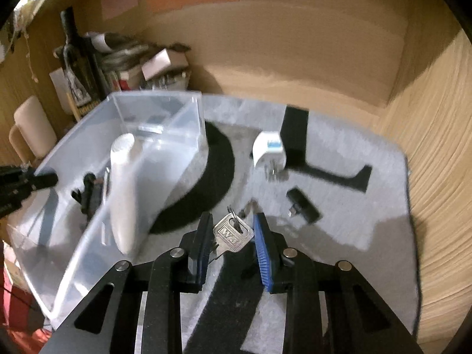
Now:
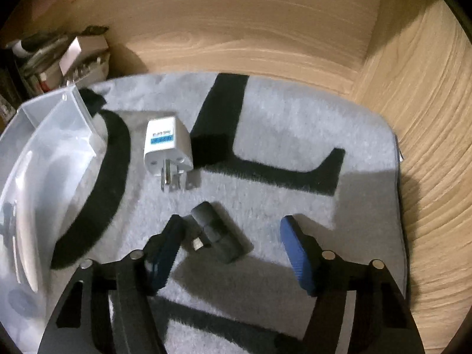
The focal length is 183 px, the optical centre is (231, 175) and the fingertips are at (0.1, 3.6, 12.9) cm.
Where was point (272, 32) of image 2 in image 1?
[324, 77]
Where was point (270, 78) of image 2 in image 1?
[324, 114]
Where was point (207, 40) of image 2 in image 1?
[275, 76]
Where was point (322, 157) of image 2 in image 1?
[358, 169]
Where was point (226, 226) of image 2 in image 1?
[308, 203]
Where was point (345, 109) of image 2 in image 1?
[373, 139]
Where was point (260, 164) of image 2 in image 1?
[323, 170]
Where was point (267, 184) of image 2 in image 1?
[327, 182]
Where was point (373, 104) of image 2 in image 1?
[393, 135]
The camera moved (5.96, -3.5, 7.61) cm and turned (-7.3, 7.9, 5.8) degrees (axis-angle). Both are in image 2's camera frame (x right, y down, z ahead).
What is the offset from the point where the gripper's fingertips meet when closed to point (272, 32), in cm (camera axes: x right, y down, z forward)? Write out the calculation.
Same point in image 1: (324, 77)
Lens distortion: too large to triangulate
Depth ≈ 19.4 cm
Right of the camera ≈ 5.6 cm
Down from the camera ≈ -19.9 cm
Offset = (right, down, depth) - fingertips = (5.6, -19.9, 19.4) - (0.1, 3.6, 12.9) = (5.5, -23.5, 6.5) cm
Would closing now pinch that exact spot? no
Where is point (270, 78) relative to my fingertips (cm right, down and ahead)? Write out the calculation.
Same point in image 1: (324, 114)
Lens distortion: too large to triangulate
Depth ≈ 20.1 cm
Right of the camera ≈ 4.8 cm
Down from the camera ≈ -11.9 cm
Offset = (right, down, depth) - fingertips = (4.8, -11.9, 20.1) - (0.1, 3.6, 12.9) = (4.7, -15.5, 7.2) cm
Would closing now pinch that exact spot? no
